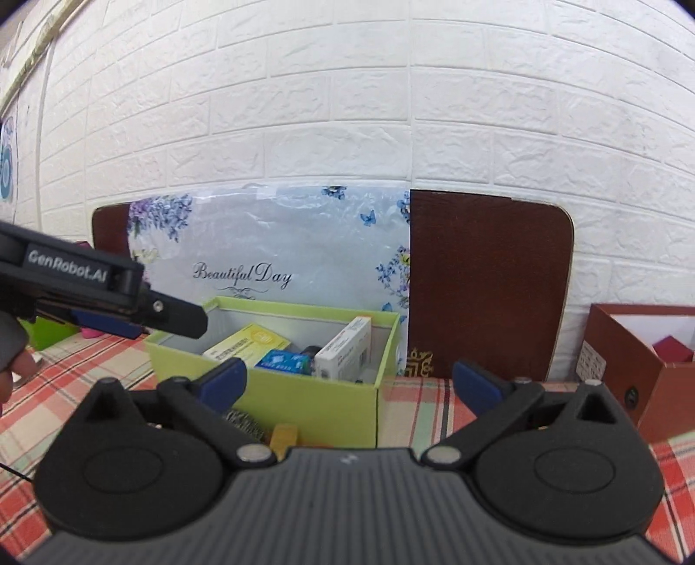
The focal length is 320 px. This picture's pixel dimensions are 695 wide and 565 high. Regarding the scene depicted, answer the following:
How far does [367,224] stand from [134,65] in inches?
22.77

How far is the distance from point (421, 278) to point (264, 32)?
0.431 metres

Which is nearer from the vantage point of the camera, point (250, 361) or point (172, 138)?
point (250, 361)

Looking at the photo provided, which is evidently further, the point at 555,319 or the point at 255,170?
the point at 255,170

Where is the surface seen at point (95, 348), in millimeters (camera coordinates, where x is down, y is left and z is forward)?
(127, 478, 462)

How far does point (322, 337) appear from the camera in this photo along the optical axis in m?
0.438

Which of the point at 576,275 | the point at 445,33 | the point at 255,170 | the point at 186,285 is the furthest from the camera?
the point at 186,285

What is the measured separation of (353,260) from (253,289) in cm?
15.7

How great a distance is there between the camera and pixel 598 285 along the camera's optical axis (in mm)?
356

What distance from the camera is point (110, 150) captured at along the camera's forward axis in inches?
19.27

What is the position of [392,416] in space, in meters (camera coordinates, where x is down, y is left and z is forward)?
(0.154, -0.050, 0.344)

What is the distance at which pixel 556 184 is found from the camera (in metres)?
0.341

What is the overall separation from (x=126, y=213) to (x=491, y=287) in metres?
0.619

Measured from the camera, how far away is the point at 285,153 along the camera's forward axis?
16.37 inches

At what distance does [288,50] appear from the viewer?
37.1 centimetres

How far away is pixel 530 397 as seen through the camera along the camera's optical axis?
0.246 feet

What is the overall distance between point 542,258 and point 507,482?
1.242 feet

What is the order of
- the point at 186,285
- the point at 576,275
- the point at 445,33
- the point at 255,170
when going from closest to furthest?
1. the point at 445,33
2. the point at 576,275
3. the point at 255,170
4. the point at 186,285

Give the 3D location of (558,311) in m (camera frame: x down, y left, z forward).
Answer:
(0.039, -0.276, 0.358)

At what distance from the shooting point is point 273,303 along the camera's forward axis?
445mm

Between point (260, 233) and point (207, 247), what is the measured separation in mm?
97

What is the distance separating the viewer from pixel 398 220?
38.1cm

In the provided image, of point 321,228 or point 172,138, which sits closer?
point 321,228
